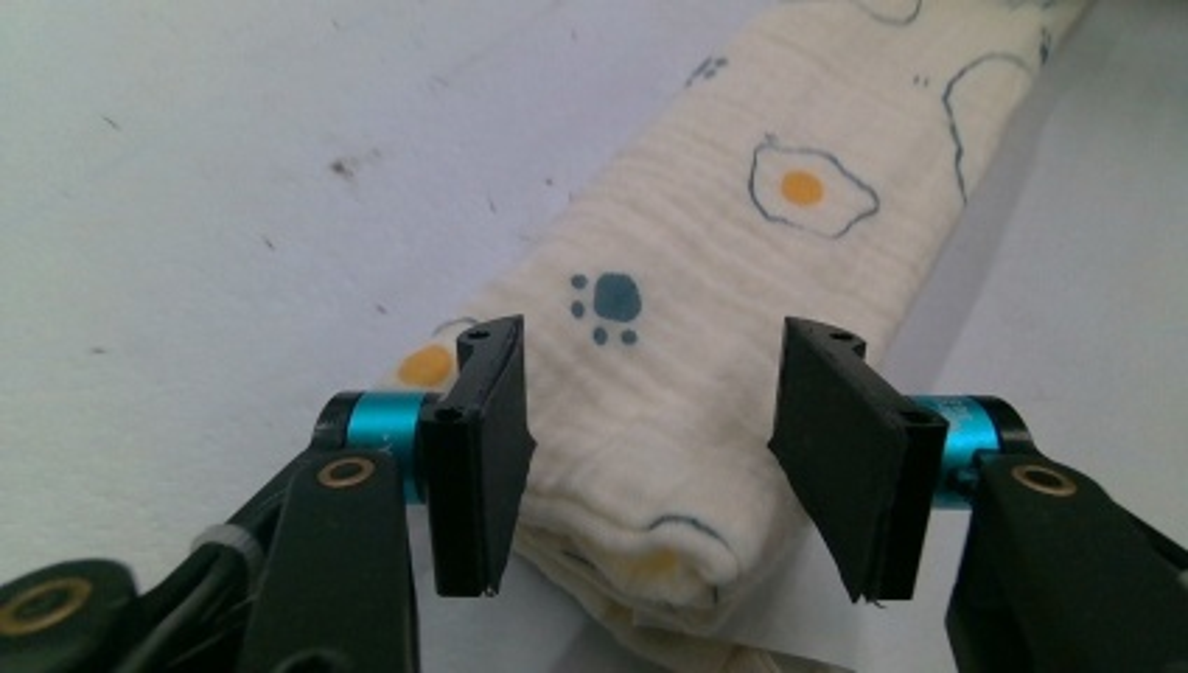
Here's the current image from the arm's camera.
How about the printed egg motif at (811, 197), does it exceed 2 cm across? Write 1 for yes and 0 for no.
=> 1
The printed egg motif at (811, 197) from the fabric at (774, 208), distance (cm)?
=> It comes to 1.1 cm.
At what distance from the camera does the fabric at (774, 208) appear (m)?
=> The depth is 0.139 m.
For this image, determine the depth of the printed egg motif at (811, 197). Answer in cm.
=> Somewhere near 14.2 cm.
